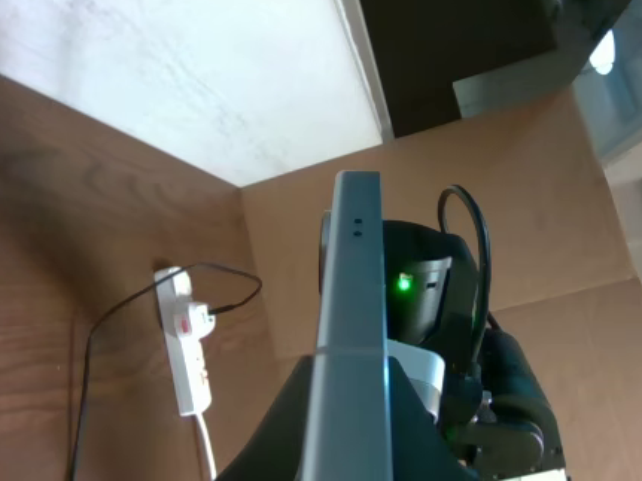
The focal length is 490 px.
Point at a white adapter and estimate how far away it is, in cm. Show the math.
Pixel: (185, 316)
Edge pixels: (178, 272), (205, 410)
Span in pixels = √((205 − 178)² + (410 − 272)²) = 141 px
Actual span ≈ 19.9 cm
Distance = focal length × actual span / span in pixels = 490 × 19.9 / 141 = 69.2 cm
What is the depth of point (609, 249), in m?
0.94
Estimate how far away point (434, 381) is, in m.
0.17
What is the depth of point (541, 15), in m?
0.75
